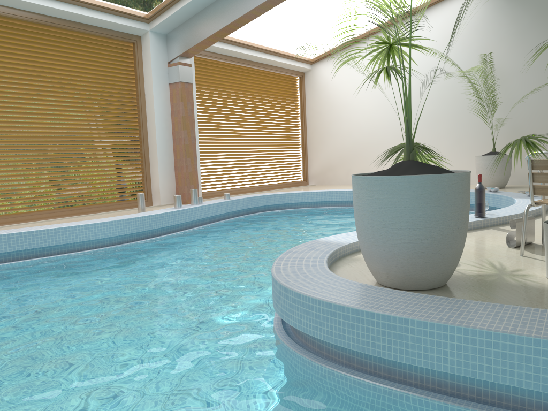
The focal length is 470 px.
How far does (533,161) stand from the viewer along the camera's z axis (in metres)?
3.31

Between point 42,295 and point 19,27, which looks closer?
point 42,295

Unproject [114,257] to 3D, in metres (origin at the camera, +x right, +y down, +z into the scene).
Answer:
(-1.77, 0.58, 5.28)

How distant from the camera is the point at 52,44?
23.9 feet

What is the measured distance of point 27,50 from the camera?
6.98 m

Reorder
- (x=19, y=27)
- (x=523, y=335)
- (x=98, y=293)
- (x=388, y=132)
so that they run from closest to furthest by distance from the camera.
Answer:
(x=523, y=335) → (x=98, y=293) → (x=19, y=27) → (x=388, y=132)

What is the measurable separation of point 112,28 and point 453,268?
7174 millimetres

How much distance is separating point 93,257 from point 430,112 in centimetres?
826

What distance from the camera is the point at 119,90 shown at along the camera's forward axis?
8.31m

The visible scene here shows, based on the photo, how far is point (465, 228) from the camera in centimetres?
258

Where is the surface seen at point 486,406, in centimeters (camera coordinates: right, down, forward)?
(84, 79, 187)

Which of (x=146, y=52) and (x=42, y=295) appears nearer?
(x=42, y=295)

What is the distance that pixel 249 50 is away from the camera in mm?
10407

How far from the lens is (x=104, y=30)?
7756 millimetres

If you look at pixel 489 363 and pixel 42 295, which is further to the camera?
pixel 42 295

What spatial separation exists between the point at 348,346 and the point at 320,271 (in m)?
0.69

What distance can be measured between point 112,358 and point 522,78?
388 inches

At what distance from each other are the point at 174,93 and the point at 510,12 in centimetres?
696

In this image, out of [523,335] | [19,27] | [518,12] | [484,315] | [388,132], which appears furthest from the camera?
[388,132]

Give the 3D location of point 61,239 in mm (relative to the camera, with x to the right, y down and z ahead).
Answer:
(-2472, 396, 5530)

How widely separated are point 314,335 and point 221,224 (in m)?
5.43

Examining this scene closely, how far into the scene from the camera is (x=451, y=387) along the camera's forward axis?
200cm

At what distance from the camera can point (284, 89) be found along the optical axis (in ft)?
40.7
